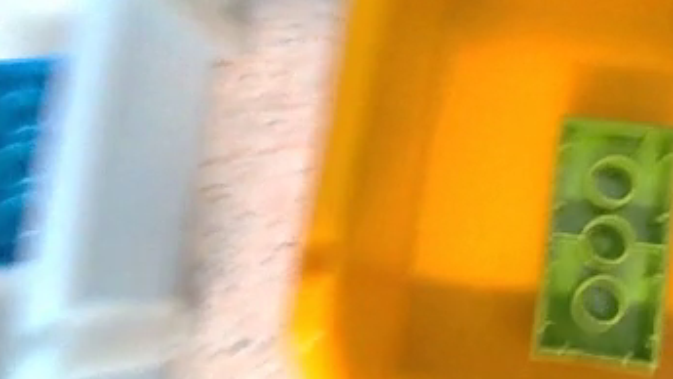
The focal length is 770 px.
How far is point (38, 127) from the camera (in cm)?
22.9
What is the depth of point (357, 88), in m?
0.162
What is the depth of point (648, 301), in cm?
19.8
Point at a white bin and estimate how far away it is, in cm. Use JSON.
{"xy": [119, 122], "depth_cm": 18.0}
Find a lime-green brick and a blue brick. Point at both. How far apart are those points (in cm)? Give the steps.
Lime-green brick: pixel (607, 239), depth ≈ 20.2 cm
Blue brick: pixel (12, 159), depth ≈ 22.9 cm
Difference across the image ≈ 17.4 cm
Depth difference = 22.9 - 20.2 = 2.7 cm
Straight-line distance = sqrt(difference across the image^2 + depth difference^2) = sqrt(17.4^2 + 2.7^2) = 17.6 cm
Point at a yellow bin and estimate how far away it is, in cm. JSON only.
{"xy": [342, 217], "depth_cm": 15.9}
